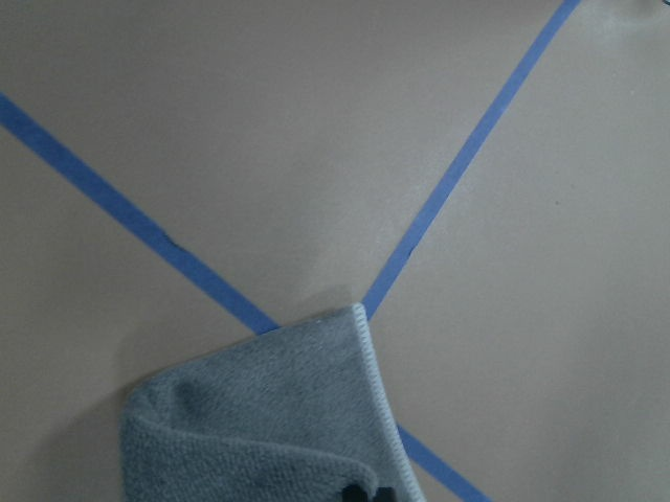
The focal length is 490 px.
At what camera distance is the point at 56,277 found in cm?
20.2

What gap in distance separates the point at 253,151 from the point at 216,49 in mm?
53

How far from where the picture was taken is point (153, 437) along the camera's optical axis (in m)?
0.20

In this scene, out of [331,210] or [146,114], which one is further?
[331,210]

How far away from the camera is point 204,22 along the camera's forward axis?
24.0 centimetres

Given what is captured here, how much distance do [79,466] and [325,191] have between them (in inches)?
6.56

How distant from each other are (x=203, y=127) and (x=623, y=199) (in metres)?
0.30

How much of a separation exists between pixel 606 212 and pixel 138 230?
30.9cm

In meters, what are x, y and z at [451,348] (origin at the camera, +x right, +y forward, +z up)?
(0.067, 0.279, -0.055)

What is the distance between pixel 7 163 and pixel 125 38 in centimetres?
7.7

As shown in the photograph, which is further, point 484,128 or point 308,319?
point 484,128

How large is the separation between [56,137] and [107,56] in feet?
0.15

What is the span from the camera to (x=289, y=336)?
0.24 meters

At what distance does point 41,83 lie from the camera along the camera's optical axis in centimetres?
20.8

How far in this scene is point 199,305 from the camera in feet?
0.74

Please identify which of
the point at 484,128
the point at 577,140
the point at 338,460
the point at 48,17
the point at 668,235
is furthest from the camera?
the point at 668,235

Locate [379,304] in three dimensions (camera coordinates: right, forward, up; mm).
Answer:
(24, 263, -28)

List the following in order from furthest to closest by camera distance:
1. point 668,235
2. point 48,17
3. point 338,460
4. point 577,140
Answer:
point 668,235 → point 577,140 → point 48,17 → point 338,460

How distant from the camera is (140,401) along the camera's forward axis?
8.09 inches

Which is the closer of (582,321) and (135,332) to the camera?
(135,332)

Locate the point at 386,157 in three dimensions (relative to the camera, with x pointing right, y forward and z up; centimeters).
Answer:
(2.9, 27.6, 5.4)

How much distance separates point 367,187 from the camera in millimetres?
268

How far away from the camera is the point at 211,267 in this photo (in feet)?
0.75
